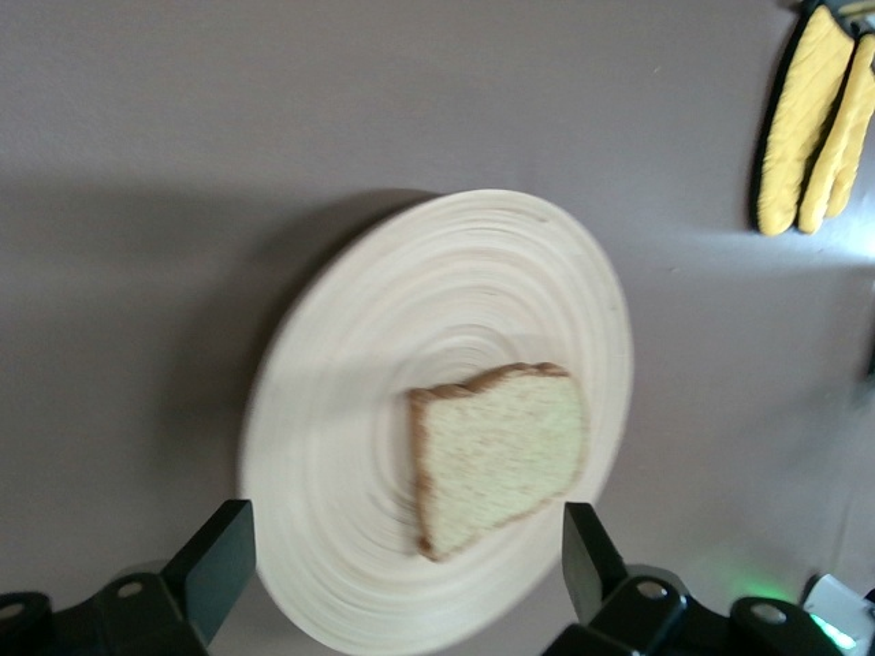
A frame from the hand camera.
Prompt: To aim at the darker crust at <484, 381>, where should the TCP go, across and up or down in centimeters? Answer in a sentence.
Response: Lining the jaws up with the darker crust at <484, 381> requires a translation of 3.9 cm right and 1.3 cm up.

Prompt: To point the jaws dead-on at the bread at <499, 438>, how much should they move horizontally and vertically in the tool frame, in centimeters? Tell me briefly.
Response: It's 5.0 cm right and 2.7 cm down.

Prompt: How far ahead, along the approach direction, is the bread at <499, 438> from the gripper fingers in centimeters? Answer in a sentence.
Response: To be level with the bread at <499, 438>, the gripper must still advance 19.9 cm.

